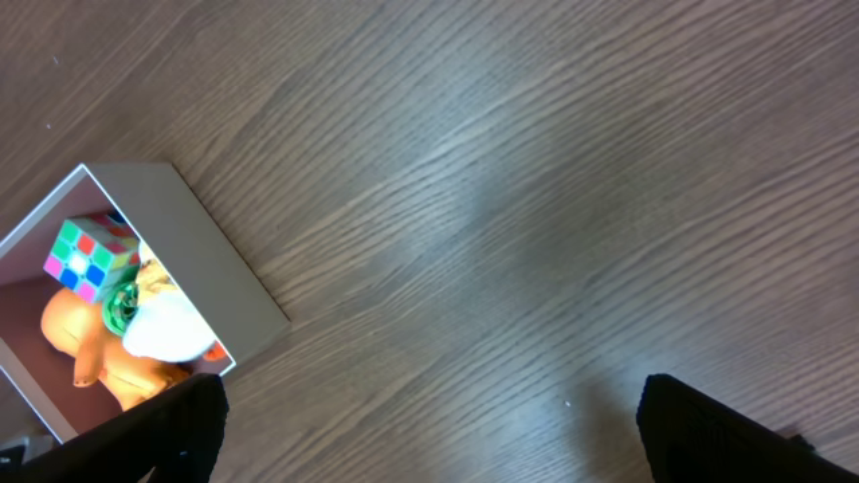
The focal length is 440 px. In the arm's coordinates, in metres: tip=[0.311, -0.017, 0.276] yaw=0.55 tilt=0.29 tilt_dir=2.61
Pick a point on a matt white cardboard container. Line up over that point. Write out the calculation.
Matt white cardboard container: at (136, 188)
Spot straight below the gripper: (472, 222)
Gap right in the image: about -0.270 m
Gap up in the image: about 0.028 m
Image right, in the arm's axes = (cos(yaw), sin(yaw)) = (cos(0.55), sin(0.55)) = (0.853, 0.523)
Image up, in the arm's axes = (-sin(yaw), cos(yaw)) = (-0.523, 0.853)
Move = gap right * image right + gap up * image up = -0.270 * (0.853, 0.523) + 0.028 * (-0.523, 0.853) = (-0.245, -0.117) m
Target = tip + move = (0.311, -0.017) + (-0.245, -0.117) = (0.066, -0.134) m
Length of the move = sqrt((-0.245)^2 + (-0.117)^2) = 0.272 m
Already lined up (within 0.02 m)? 0.272 >= 0.02, so no
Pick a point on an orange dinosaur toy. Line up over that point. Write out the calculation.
Orange dinosaur toy: at (136, 377)
Spot straight below the gripper: (472, 222)
Gap right in the image: about -0.295 m
Gap up in the image: about -0.141 m
Image right, in the arm's axes = (cos(yaw), sin(yaw)) = (cos(0.55), sin(0.55)) = (0.853, 0.523)
Image up, in the arm's axes = (-sin(yaw), cos(yaw)) = (-0.523, 0.853)
Move = gap right * image right + gap up * image up = -0.295 * (0.853, 0.523) + (-0.141) * (-0.523, 0.853) = (-0.178, -0.275) m
Target = tip + move = (0.311, -0.017) + (-0.178, -0.275) = (0.133, -0.292) m
Length of the move = sqrt((-0.178)^2 + (-0.275)^2) = 0.328 m
Already lined up (within 0.02 m)? 0.328 >= 0.02, so no
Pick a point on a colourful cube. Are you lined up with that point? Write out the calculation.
Colourful cube: at (94, 259)
Spot straight below the gripper: (472, 222)
Gap right in the image: about -0.324 m
Gap up in the image: about -0.035 m
Image right, in the arm's axes = (cos(yaw), sin(yaw)) = (cos(0.55), sin(0.55)) = (0.853, 0.523)
Image up, in the arm's axes = (-sin(yaw), cos(yaw)) = (-0.523, 0.853)
Move = gap right * image right + gap up * image up = -0.324 * (0.853, 0.523) + (-0.035) * (-0.523, 0.853) = (-0.258, -0.199) m
Target = tip + move = (0.311, -0.017) + (-0.258, -0.199) = (0.053, -0.216) m
Length of the move = sqrt((-0.258)^2 + (-0.199)^2) = 0.326 m
Lined up (within 0.02 m)? 0.326 >= 0.02, so no
